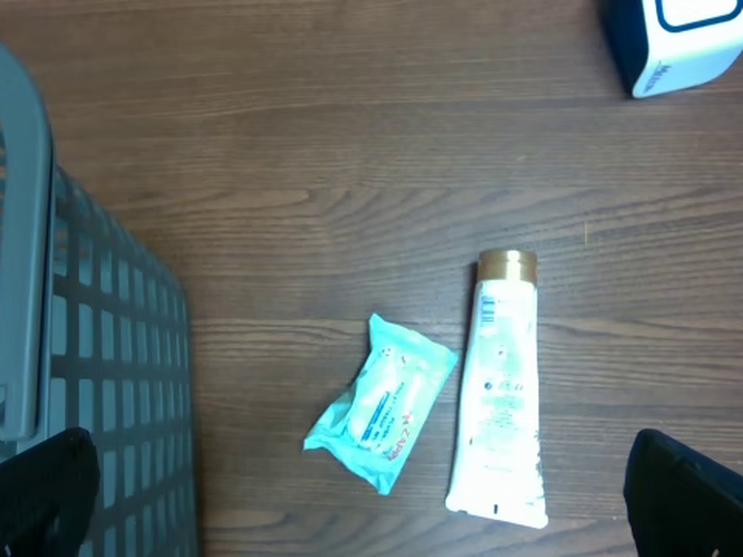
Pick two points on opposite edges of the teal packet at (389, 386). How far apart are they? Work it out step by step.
Physical size ≈ 12.3 cm
Endpoints: (346, 466), (418, 333)
Apparent size = √((418 − 346)² + (466 − 333)²) = 151 px
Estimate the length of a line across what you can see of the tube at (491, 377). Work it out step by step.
Physical size ≈ 21.0 cm
Endpoints: (486, 253), (497, 519)
Apparent size = √((497 − 486)² + (519 − 253)²) = 266 px
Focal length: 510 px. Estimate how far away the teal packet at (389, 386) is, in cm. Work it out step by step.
Depth = focal length × physical size / apparent size = 510 × 12.3 / 151 = 41.5 cm
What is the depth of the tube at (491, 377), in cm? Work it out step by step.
Depth = focal length × physical size / apparent size = 510 × 21.0 / 266 = 40.3 cm
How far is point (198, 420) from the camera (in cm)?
44.1
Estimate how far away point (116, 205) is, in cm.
48.6
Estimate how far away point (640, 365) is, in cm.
42.5
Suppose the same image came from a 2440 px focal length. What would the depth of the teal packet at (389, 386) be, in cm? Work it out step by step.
Depth = focal length × physical size / apparent size = 2440 × 12.3 / 151 = 198.8 cm
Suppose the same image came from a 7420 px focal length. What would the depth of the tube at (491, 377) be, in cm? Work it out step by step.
Depth = focal length × physical size / apparent size = 7420 × 21.0 / 266 = 585.8 cm
